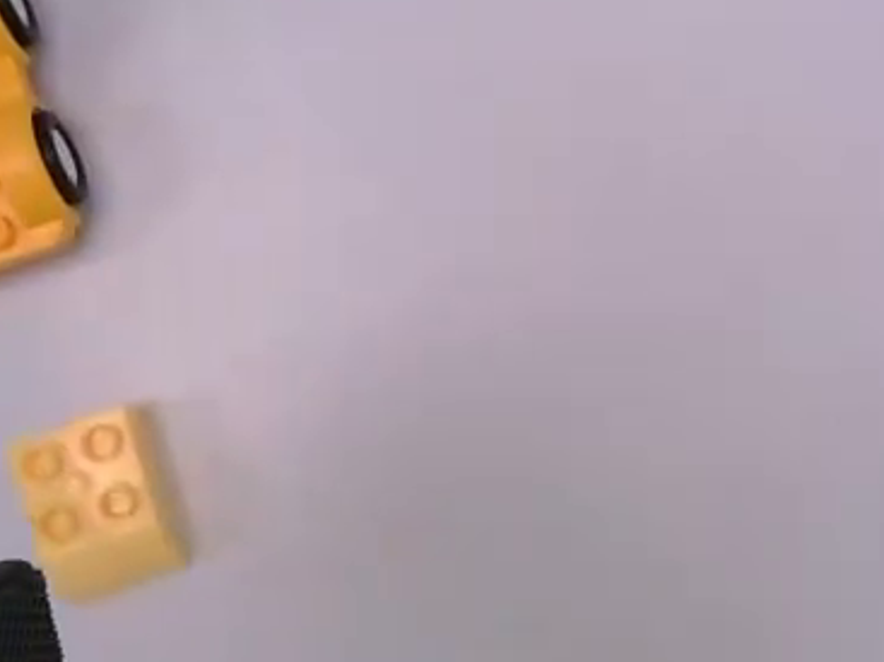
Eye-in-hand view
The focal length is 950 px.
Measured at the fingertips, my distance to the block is 18 centimeters.
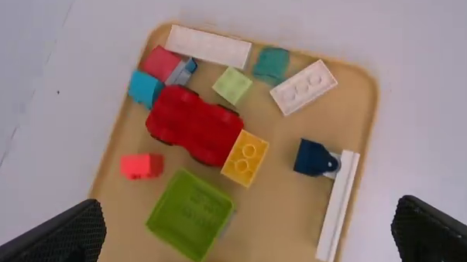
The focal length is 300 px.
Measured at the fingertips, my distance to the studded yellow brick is 21 centimeters.
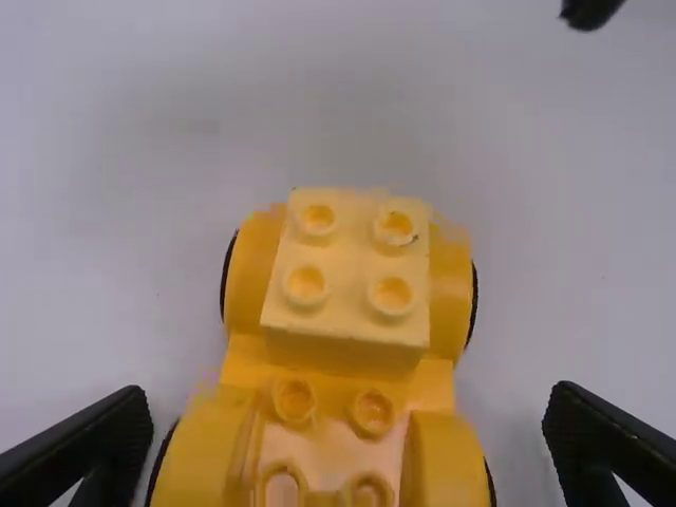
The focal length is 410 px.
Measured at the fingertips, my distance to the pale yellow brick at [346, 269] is 3 centimeters.
